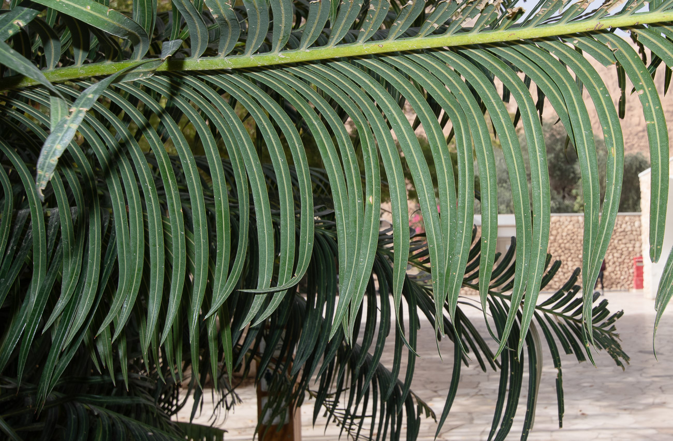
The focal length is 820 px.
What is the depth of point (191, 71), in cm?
76.9
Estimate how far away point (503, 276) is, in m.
0.902
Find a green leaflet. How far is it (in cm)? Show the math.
Pixel: (652, 135)
Edge pixels: (626, 42), (658, 258)
Size in pixels = √((658 − 626)² + (258 − 42)²) = 218 px
Physical size ≈ 20.0 cm
Depth = focal length × physical size ÷ size in pixels = 820 × 20.0 ÷ 218 = 75.2 cm
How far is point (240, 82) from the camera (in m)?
0.768
